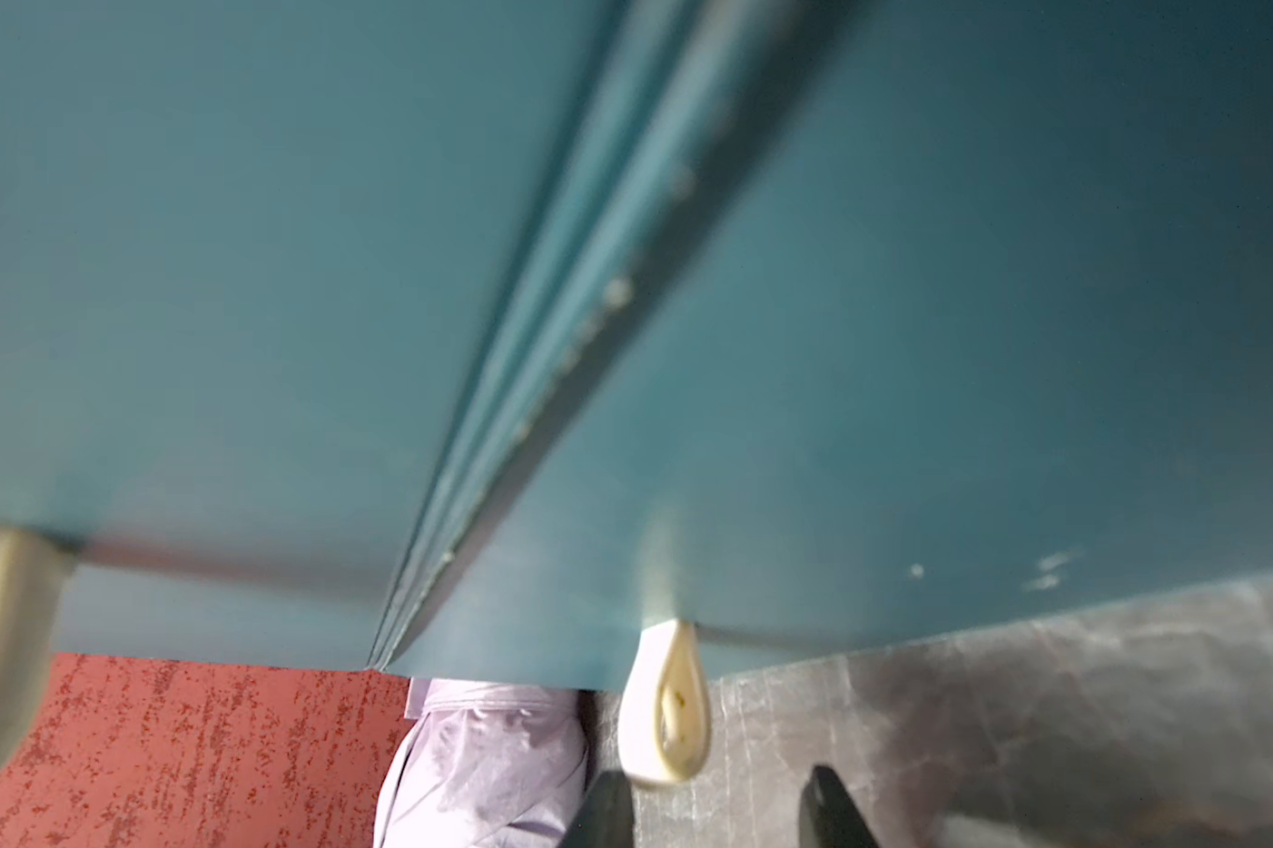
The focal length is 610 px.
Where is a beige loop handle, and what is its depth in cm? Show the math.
Location: (666, 705)
Edge pixels: (620, 703), (708, 703)
Apparent size = 708 − 620 = 88 px
Real size ≈ 1.5 cm
Depth = focal length × real size ÷ apparent size = 610 × 1.5 ÷ 88 = 10.4 cm
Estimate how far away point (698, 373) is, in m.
0.045
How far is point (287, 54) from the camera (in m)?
0.031
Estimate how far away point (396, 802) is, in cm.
20.5
